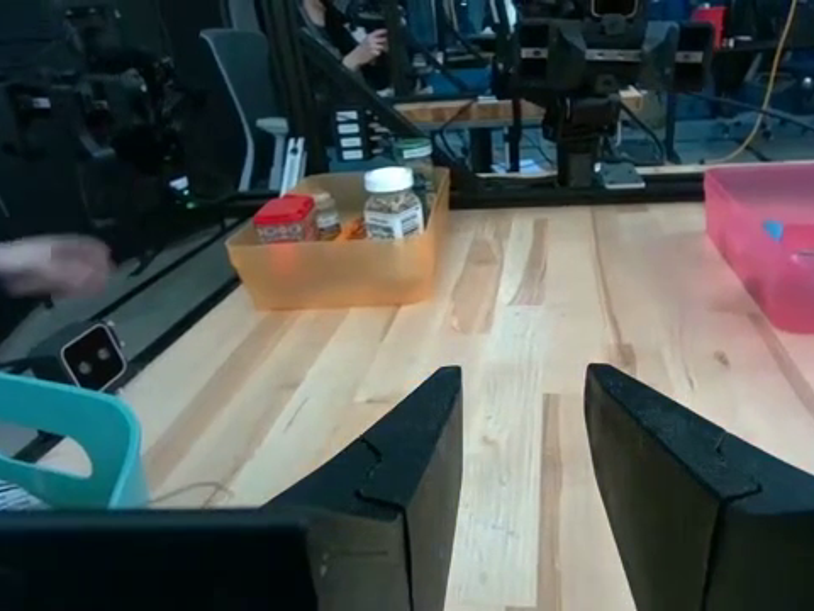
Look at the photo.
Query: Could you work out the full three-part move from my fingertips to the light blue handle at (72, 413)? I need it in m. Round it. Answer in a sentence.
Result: Using the gripper's own axes, the move from the fingertips to the light blue handle at (72, 413) is 0.17 m to the left, 0.05 m down and 0.08 m forward.
